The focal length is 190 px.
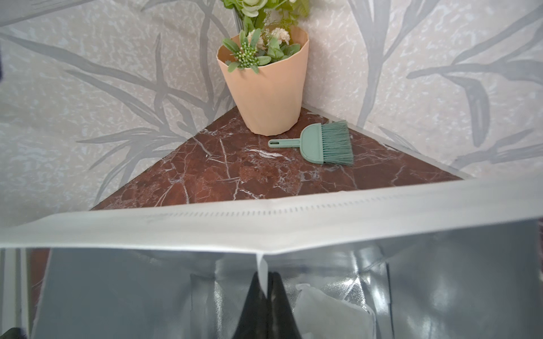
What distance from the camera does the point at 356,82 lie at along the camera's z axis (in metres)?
0.443

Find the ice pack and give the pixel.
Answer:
[331,311]

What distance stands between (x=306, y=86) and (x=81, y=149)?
23.36 inches

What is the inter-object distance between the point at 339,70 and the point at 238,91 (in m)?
0.248

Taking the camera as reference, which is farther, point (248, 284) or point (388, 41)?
point (388, 41)

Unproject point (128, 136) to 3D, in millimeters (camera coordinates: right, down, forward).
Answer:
(-364, -85, 507)

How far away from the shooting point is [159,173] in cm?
49.1

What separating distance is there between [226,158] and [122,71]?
0.297m

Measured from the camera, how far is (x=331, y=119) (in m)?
0.512

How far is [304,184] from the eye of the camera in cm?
40.6

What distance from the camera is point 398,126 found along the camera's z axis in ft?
1.414

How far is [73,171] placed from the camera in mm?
460

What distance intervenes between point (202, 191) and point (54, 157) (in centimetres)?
33.6

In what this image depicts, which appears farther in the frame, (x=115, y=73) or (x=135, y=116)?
(x=135, y=116)

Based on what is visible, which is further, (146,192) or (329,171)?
(146,192)

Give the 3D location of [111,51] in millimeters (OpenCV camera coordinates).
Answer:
(-330, -240, 409)

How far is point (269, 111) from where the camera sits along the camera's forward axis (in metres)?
0.432

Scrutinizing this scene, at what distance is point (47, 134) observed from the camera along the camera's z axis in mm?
400
